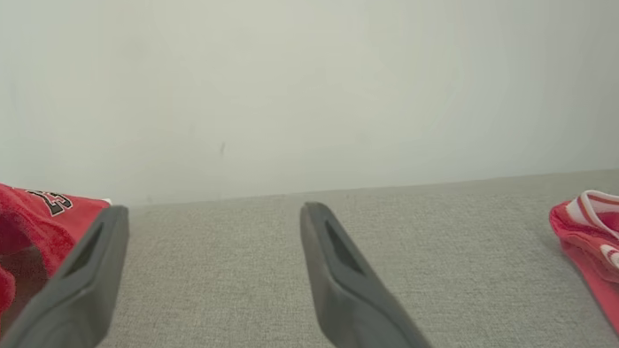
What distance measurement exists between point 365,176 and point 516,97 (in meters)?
0.188

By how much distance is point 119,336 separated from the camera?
24.3 cm

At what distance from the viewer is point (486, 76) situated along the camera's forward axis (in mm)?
538

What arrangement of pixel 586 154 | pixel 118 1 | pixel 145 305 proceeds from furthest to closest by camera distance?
1. pixel 586 154
2. pixel 118 1
3. pixel 145 305

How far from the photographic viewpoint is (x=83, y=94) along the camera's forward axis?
1.777 feet

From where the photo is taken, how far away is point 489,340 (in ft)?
0.782

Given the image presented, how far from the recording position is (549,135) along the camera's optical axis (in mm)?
562

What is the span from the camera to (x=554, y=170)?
0.578 metres

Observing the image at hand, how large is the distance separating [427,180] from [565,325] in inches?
13.68

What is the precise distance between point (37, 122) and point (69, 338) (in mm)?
596

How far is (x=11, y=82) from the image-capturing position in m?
0.534

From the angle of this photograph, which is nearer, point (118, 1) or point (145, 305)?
point (145, 305)

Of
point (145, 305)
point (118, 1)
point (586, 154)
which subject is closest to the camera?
point (145, 305)

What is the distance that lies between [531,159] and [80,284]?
1.918 feet

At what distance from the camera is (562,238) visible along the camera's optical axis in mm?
296

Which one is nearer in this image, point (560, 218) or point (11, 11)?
point (560, 218)

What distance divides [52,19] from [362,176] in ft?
1.438

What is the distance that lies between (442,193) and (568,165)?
0.253m

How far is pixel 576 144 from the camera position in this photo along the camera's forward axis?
0.566 meters

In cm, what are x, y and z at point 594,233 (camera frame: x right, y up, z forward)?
(16.8, -3.6, 28.7)

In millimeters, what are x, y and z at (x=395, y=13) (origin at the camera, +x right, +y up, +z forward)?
(92, 175, 514)

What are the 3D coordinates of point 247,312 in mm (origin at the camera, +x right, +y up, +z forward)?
(-37, -85, 260)

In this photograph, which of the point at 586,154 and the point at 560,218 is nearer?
the point at 560,218
